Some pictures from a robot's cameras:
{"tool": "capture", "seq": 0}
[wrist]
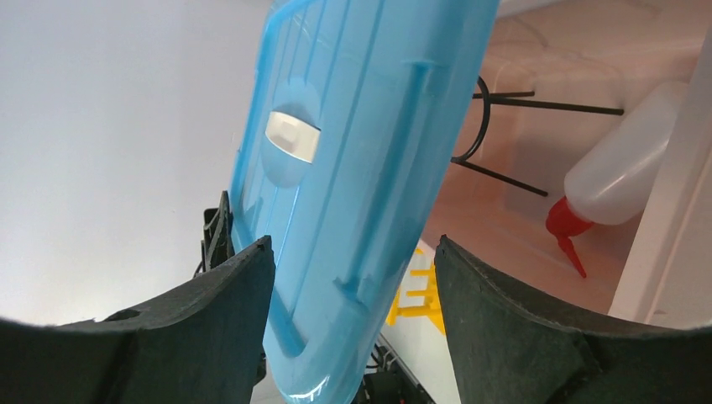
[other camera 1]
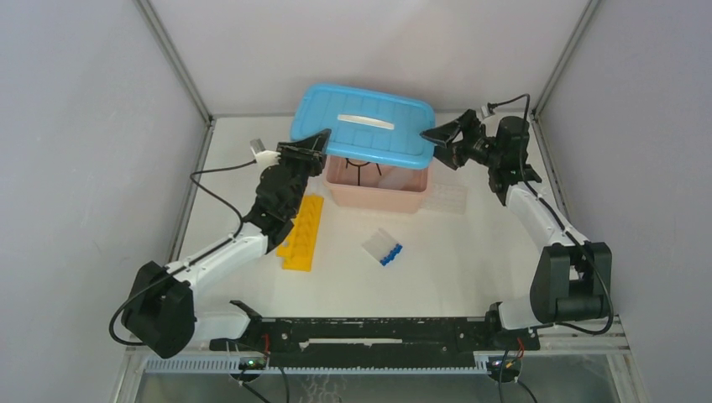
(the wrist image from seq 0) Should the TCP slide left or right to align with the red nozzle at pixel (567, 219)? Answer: right
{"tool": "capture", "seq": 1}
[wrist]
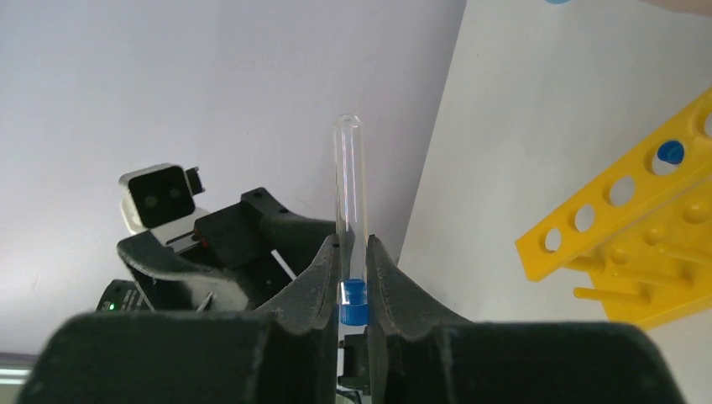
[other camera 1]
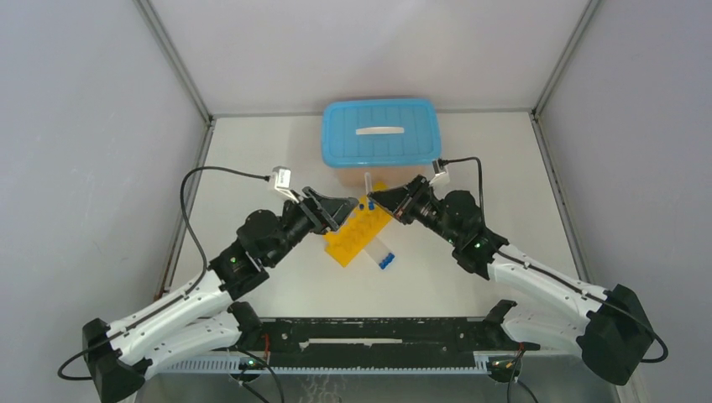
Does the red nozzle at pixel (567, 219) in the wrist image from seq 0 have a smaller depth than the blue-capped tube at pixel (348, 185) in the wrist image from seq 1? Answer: no
